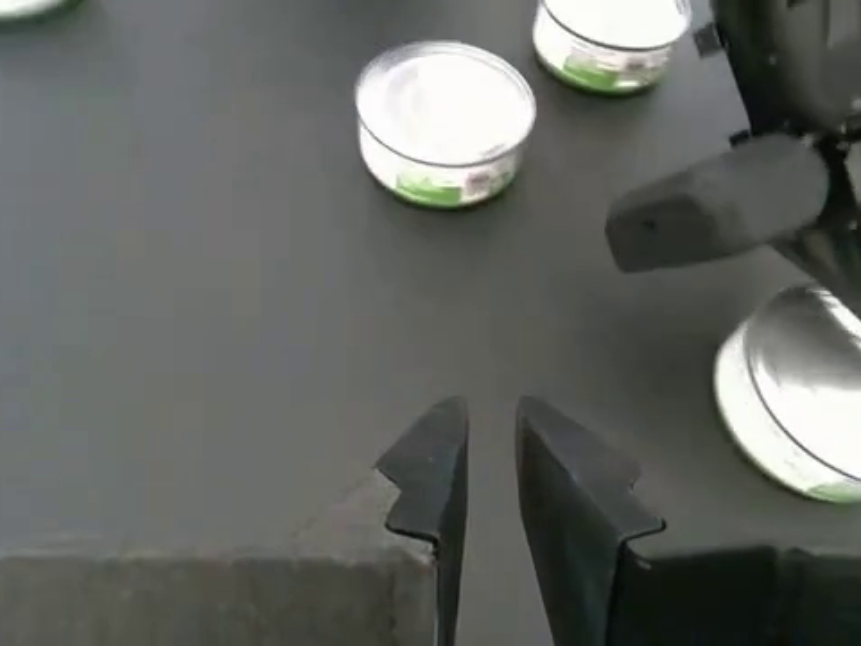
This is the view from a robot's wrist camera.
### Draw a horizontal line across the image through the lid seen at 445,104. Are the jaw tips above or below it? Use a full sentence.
The jaw tips appear below the lid seen at 445,104 in the image.

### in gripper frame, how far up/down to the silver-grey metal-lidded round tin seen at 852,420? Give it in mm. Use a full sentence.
The up/down offset of the silver-grey metal-lidded round tin seen at 852,420 from the tool axis, in the gripper frame, is 48mm down.

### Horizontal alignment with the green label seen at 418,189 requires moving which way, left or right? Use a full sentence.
The lateral correction needed for the green label seen at 418,189 is to the left.

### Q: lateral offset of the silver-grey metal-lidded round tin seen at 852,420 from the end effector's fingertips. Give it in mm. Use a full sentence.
To be in line with the silver-grey metal-lidded round tin seen at 852,420, the fingertips should slide 142mm to the right.

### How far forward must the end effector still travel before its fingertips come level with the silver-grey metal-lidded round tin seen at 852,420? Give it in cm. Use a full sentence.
Along the tool axis, the silver-grey metal-lidded round tin seen at 852,420 sits beyond the tool tip by 9.1cm.

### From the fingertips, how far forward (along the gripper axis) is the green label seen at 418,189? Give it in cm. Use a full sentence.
Ignoring sideways offset, the green label seen at 418,189 is ahead of the fingertips along the approach axis by 18.6cm.

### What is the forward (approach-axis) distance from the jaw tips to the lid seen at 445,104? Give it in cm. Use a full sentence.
Only counting the approach direction, the lid seen at 445,104 is forward of the fingertip plane by 20.1cm.

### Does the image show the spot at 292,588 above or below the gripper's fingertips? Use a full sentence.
The spot at 292,588 appears below the gripper's fingertips in the image.

